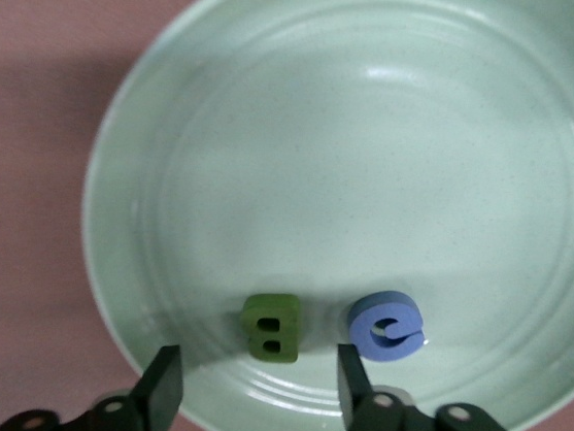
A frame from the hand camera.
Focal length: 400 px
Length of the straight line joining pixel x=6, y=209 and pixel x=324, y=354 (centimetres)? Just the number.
15
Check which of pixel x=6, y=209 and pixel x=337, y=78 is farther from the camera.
pixel x=6, y=209
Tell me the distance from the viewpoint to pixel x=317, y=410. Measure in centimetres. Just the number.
18
